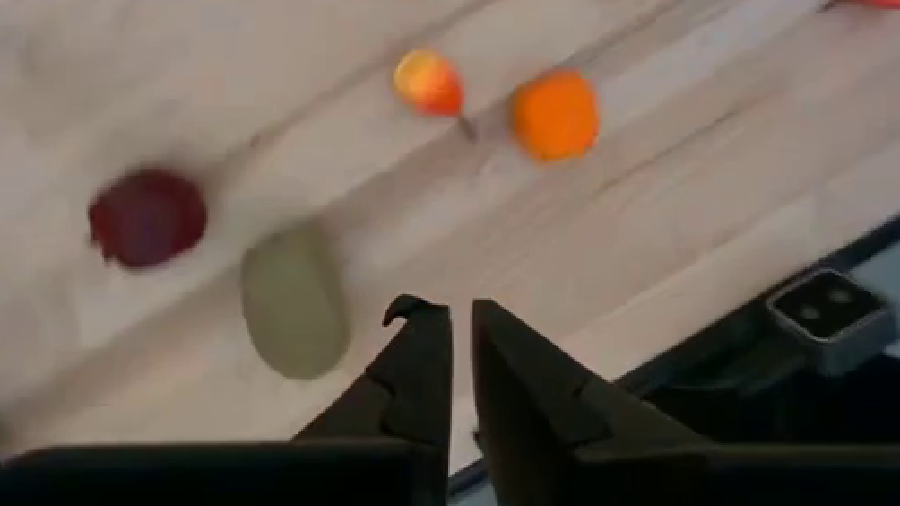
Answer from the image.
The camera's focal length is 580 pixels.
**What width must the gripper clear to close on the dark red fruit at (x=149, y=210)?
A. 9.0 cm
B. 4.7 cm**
B

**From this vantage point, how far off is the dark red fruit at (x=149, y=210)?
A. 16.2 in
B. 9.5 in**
B

